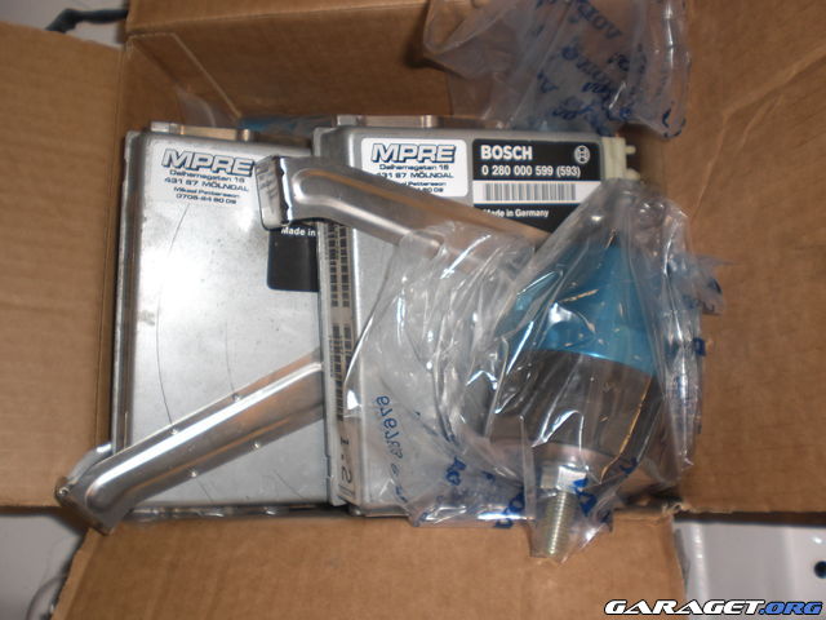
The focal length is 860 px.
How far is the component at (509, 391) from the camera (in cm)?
42.8
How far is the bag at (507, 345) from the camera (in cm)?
42.8
